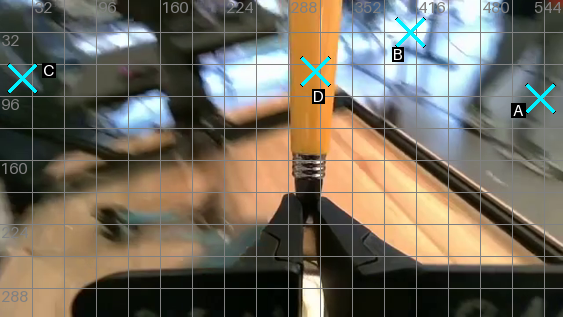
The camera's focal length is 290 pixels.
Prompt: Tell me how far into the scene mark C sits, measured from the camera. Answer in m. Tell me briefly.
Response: 1.52 metres or so.

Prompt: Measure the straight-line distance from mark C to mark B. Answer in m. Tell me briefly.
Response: Close to 3.82 metres.

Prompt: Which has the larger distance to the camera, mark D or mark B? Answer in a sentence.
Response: I think mark B.

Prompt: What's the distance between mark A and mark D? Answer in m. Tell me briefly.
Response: Close to 2.87 metres.

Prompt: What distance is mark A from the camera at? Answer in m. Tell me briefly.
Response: Roughly 2.16 metres.

